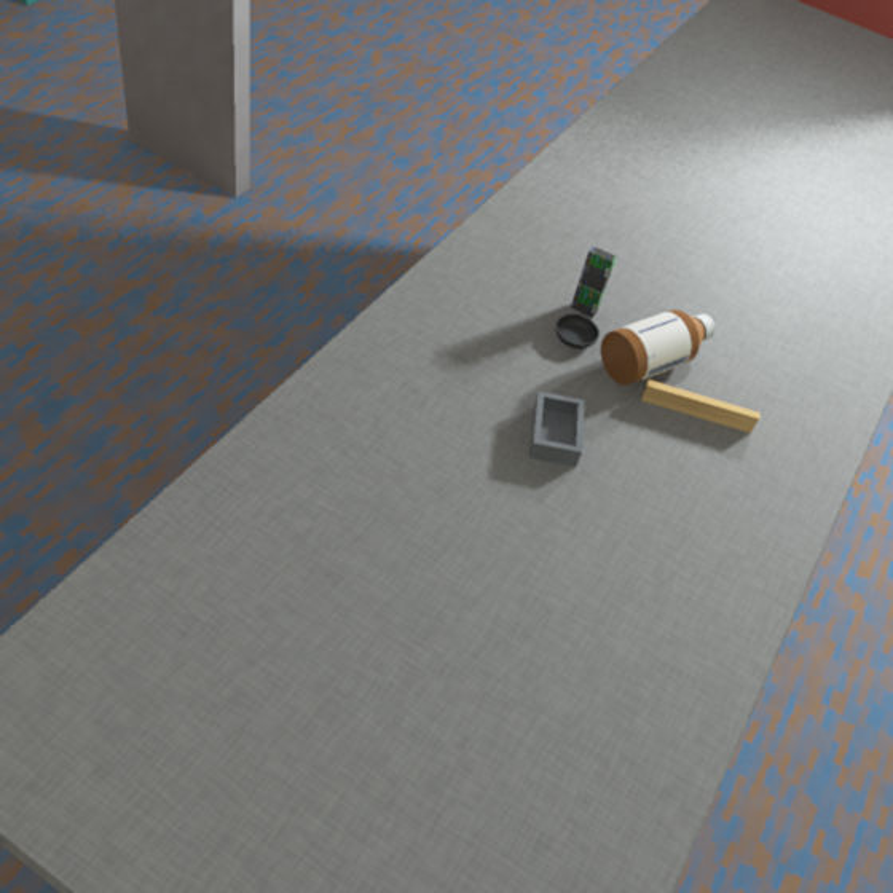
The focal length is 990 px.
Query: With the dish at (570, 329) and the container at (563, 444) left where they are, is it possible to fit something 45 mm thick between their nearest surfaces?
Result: Yes
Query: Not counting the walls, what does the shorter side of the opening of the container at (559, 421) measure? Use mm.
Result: 38
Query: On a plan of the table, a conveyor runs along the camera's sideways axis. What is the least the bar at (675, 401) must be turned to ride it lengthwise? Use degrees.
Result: 15
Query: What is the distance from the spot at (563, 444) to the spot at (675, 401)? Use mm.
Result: 162
